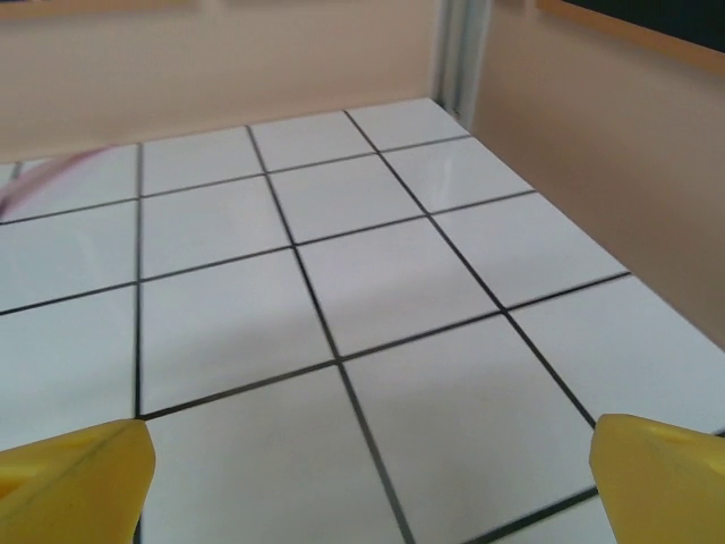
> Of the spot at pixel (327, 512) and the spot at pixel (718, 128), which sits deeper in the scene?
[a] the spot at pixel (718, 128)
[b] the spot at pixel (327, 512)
[a]
